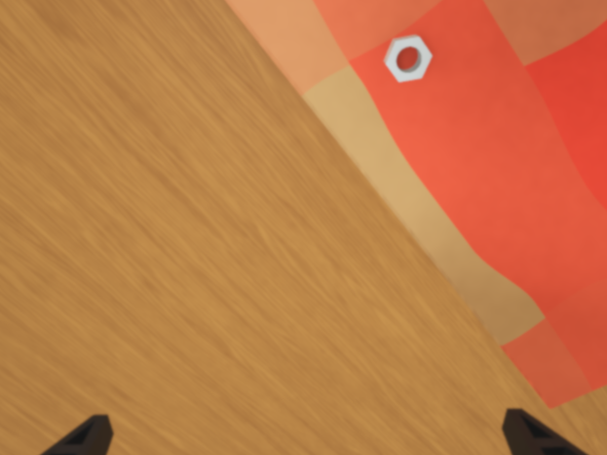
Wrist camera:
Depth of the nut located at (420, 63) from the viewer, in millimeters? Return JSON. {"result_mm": 190}
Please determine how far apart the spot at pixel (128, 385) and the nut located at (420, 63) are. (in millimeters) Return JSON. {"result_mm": 1267}
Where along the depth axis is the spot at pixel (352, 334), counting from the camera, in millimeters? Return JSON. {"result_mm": 1126}
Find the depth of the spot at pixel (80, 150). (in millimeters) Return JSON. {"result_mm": 931}
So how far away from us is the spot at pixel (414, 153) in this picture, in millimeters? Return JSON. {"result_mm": 216}
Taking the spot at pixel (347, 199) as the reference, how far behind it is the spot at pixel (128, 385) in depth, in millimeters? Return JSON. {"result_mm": 277}
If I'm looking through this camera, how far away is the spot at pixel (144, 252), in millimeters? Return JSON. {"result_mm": 1038}
